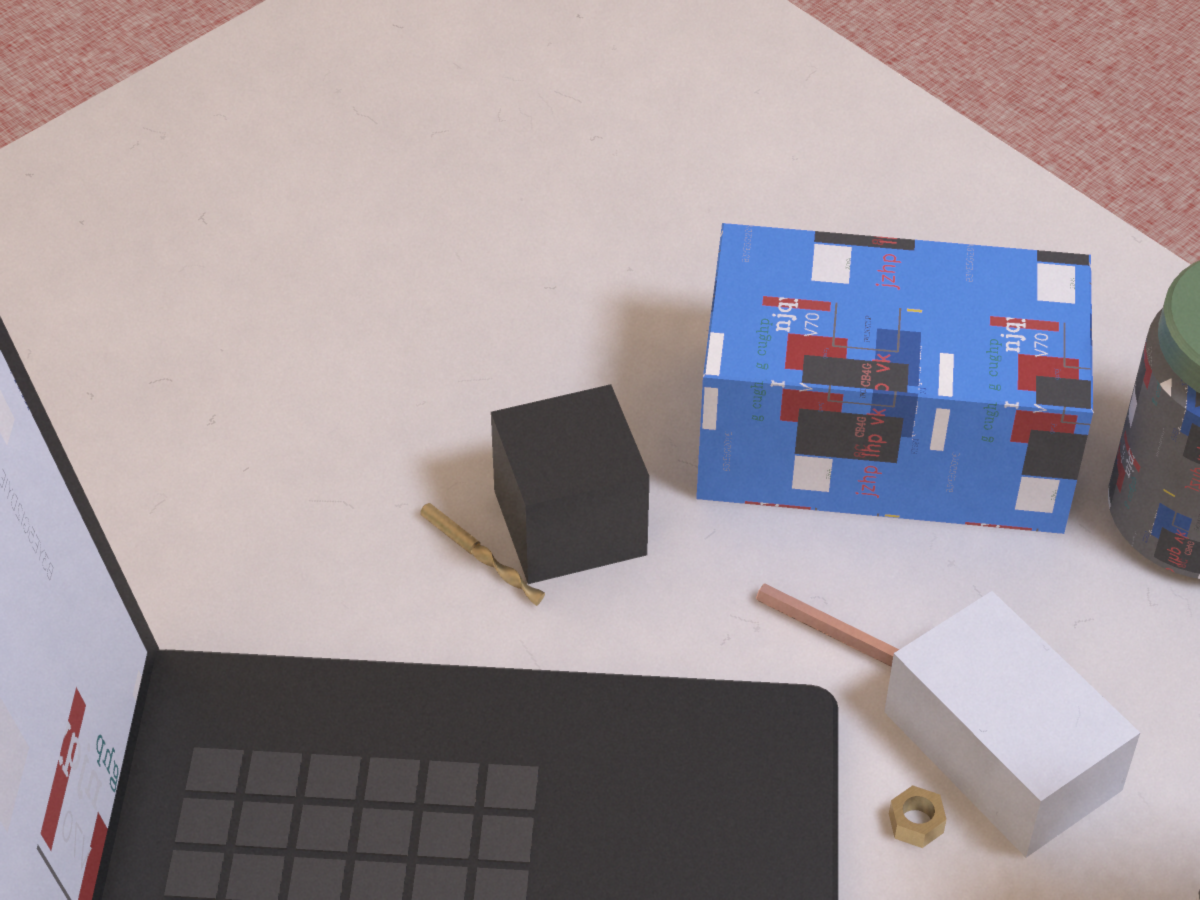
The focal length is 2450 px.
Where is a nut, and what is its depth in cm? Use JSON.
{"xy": [921, 804], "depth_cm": 78.6}
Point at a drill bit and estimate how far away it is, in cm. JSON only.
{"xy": [478, 551], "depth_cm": 85.2}
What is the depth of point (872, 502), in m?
0.861
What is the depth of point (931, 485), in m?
0.850
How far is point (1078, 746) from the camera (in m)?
0.765
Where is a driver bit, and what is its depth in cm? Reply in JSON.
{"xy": [826, 624], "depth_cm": 82.9}
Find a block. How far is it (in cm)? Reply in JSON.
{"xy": [1010, 722], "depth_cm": 77.1}
